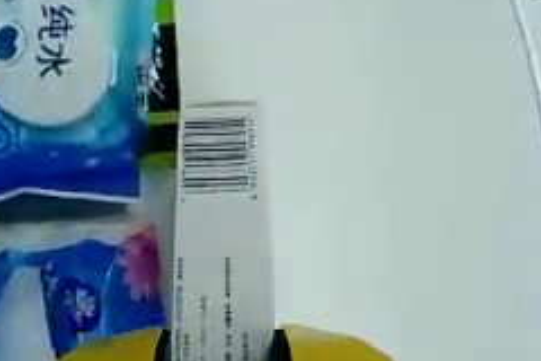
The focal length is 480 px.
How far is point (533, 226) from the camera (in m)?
0.231
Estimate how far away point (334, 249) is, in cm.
21.8
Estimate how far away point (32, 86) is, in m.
0.190
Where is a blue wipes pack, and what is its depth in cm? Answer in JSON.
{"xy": [37, 30], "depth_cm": 19.5}
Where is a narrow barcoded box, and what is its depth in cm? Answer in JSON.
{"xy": [222, 278], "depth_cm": 12.0}
